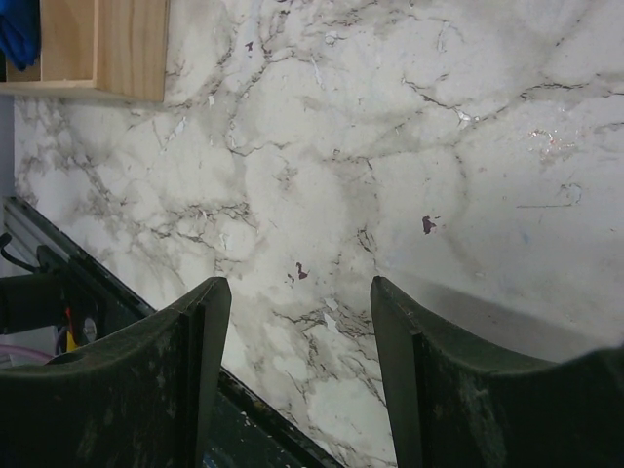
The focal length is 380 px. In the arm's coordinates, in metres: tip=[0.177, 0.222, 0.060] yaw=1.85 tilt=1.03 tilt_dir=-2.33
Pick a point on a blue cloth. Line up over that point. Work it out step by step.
Blue cloth: pixel (20, 28)
Going straight down, the gripper lands at: (368, 273)
Offset right in the image ≈ -0.277 m
Offset up in the image ≈ 0.183 m
Image right, in the arm's axes = (cos(yaw), sin(yaw)) = (cos(1.85), sin(1.85)) = (-0.276, 0.961)
Image up, in the arm's axes = (-sin(yaw), cos(yaw)) = (-0.961, -0.276)
Move = offset right · image right + offset up · image up = -0.277 · (-0.276, 0.961) + 0.183 · (-0.961, -0.276) = (-0.099, -0.317) m
New position = tip + move = (0.177, 0.222) + (-0.099, -0.317) = (0.078, -0.095) m
Distance to move = √((-0.099)² + (-0.317)²) = 0.332 m
Already lined up (within 0.02 m)? 0.332 ≥ 0.02, so no
